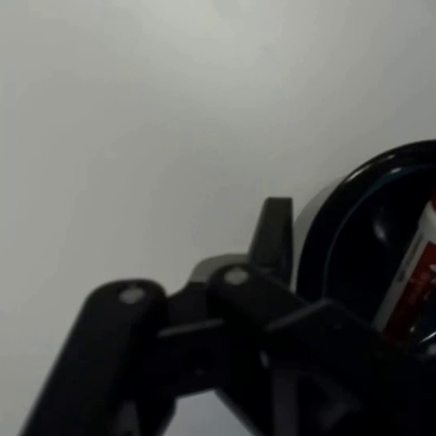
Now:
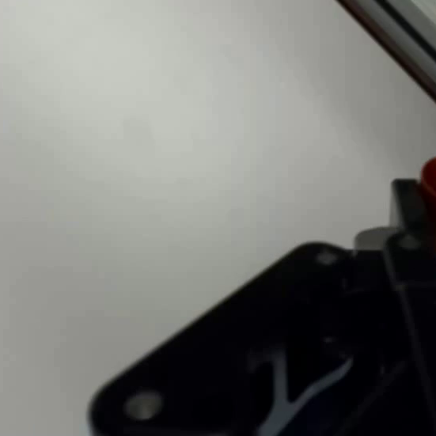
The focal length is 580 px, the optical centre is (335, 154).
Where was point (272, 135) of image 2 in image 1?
[354, 4]
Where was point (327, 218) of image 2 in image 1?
[410, 88]
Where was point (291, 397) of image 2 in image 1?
on the gripper
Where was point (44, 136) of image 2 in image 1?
[133, 5]
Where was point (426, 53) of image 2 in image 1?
out of view
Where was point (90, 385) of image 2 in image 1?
[196, 240]
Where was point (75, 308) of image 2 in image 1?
[177, 171]
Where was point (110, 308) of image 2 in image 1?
[208, 171]
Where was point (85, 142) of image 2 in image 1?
[173, 12]
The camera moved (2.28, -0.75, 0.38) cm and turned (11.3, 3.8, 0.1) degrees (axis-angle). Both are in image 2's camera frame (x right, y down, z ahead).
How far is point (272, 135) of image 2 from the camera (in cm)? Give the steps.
Match in image 1: (354, 4)
Lens distortion: small
Corrected for the turn = (354, 4) rotated by (-11.3, -3.8, -0.1) degrees = (315, 122)
Disparity in x = 315 - 272 = 43 px
Pixels from centre = 315 - 335 = -20 px
Depth = (focal length * move right - pixels from centre * move ahead) / disparity = (580 * 2.28 - (-20) * 0.38) / 43 = (1322.4 - (-7.6)) / 43 = 1330 / 43 = 30.9 cm
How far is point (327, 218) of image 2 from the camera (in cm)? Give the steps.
Match in image 1: (410, 88)
Lens distortion: small
Corrected for the turn = (410, 88) rotated by (-11.3, -3.8, -0.1) degrees = (371, 203)
Disparity in x = 371 - 327 = 44 px
Pixels from centre = 371 - 335 = 36 px
Depth = (focal length * move right - pixels from centre * move ahead) / disparity = (580 * 2.28 - 36 * 0.38) / 44 = (1322.4 - 13.68) / 44 = 1308.72 / 44 = 29.7 cm
